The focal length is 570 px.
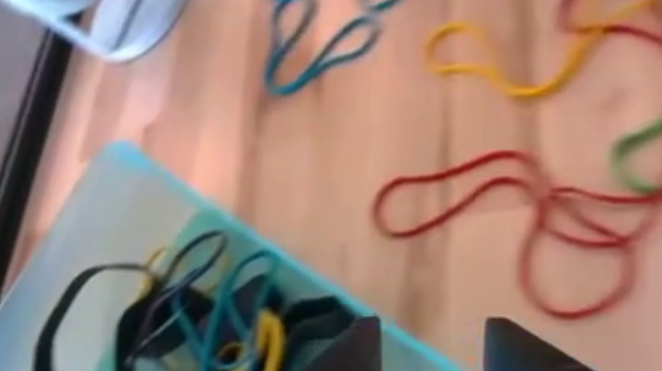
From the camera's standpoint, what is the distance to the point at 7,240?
1.498 feet

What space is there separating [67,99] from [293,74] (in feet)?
0.799

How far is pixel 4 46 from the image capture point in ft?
9.464

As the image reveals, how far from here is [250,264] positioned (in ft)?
0.998

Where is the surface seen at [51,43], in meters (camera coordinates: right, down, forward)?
(-0.241, -0.122, 0.532)

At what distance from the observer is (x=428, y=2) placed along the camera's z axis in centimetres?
32.3

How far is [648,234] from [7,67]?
306.8cm

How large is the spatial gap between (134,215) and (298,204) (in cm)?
9.8

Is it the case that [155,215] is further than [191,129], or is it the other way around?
[191,129]

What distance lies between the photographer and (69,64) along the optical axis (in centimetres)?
52.8

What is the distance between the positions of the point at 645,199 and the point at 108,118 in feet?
1.260

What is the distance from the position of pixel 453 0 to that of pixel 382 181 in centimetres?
10.9

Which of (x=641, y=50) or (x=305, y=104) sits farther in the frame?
(x=305, y=104)

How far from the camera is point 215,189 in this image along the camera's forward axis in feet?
1.171

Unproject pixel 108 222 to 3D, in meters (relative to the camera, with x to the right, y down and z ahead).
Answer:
(-0.124, 0.021, 0.329)

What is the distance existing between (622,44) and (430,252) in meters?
0.125

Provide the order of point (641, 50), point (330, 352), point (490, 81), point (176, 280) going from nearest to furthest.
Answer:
point (330, 352), point (641, 50), point (490, 81), point (176, 280)

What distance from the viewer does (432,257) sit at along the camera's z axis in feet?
0.837

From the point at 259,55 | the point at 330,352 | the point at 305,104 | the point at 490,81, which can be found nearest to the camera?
the point at 330,352

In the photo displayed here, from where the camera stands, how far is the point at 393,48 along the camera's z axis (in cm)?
32.3

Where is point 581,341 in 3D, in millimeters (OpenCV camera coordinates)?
(95, 59, 205)

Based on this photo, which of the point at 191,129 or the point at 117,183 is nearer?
the point at 117,183

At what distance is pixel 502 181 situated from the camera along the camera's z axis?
0.251 m
